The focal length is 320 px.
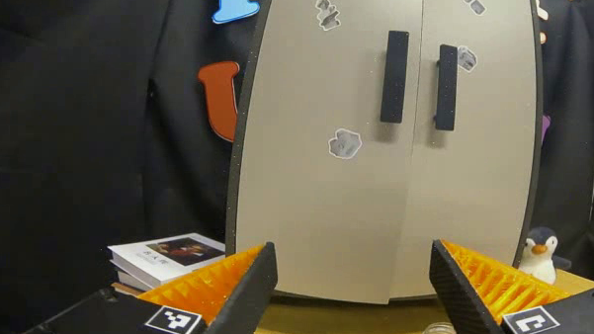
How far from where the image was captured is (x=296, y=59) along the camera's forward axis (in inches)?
16.57

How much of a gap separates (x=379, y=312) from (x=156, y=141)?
84.2cm

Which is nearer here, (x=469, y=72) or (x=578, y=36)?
(x=469, y=72)

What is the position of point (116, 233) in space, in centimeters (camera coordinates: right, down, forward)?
(-55.1, 25.4, 83.2)

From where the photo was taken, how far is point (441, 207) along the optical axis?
45.2cm

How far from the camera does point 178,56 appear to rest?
0.94 metres

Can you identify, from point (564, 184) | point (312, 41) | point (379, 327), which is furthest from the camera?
point (564, 184)

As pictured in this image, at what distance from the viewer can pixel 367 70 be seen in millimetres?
408

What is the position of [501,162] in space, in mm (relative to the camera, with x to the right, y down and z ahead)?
(329, 6, 439)

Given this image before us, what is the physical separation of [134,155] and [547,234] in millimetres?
1140

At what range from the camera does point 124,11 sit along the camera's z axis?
71.1 cm

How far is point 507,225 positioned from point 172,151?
0.94 metres

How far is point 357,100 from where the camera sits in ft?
1.36

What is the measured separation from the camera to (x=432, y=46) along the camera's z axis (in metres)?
0.42

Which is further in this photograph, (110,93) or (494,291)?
(110,93)

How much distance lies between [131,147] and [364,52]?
0.77m

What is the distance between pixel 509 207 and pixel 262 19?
0.53m

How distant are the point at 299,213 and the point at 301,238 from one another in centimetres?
4.2

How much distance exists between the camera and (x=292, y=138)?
0.43m

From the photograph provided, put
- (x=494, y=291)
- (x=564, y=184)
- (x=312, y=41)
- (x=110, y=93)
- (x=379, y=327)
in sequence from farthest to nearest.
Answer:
(x=564, y=184)
(x=110, y=93)
(x=379, y=327)
(x=312, y=41)
(x=494, y=291)

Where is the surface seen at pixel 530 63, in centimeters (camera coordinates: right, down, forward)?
(40.7, -19.1, 41.5)

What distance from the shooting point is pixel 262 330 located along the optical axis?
1.763 feet

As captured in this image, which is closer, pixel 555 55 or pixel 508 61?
pixel 508 61
